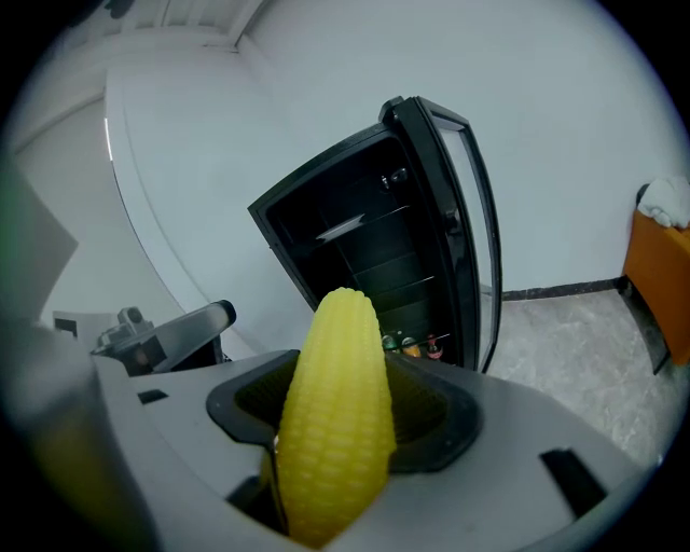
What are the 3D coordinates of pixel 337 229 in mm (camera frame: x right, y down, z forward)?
(-24, -135, 472)

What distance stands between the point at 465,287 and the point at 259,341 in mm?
795

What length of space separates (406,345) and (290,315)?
0.571 metres

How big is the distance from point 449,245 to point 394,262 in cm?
38.5

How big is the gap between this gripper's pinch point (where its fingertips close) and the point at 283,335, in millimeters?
763

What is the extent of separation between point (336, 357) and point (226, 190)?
0.874m

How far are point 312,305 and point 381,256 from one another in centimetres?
36.5

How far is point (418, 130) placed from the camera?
192 mm

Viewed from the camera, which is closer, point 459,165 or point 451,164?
point 451,164

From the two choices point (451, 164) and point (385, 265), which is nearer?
point (451, 164)

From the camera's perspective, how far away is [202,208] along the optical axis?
527 millimetres

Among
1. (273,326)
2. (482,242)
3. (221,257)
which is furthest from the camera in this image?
(273,326)

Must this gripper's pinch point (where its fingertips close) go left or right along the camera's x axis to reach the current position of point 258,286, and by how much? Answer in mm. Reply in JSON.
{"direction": "left", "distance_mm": 397}

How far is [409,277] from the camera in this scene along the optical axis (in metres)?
0.674

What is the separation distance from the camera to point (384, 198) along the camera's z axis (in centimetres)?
51.9

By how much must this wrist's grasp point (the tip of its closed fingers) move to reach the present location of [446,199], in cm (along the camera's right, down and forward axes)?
(17.6, -17.9, 12.9)

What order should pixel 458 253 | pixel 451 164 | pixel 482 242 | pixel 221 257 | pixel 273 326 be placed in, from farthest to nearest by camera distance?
pixel 273 326 > pixel 221 257 > pixel 482 242 > pixel 458 253 > pixel 451 164

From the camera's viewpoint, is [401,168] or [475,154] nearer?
[401,168]

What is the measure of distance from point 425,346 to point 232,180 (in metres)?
1.126

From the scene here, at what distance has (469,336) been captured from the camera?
0.355 meters

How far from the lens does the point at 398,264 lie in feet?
2.163

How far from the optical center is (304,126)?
0.803 metres

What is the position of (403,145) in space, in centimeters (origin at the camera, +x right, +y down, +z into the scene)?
(10.3, -23.2, 23.8)

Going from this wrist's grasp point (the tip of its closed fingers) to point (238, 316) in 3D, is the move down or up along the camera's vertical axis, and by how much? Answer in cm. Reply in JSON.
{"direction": "down", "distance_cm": 12.7}

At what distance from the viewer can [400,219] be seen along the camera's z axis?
57.5 centimetres

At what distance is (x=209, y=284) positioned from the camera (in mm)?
542

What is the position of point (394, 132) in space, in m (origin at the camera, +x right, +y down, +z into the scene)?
(0.086, -0.256, 0.232)
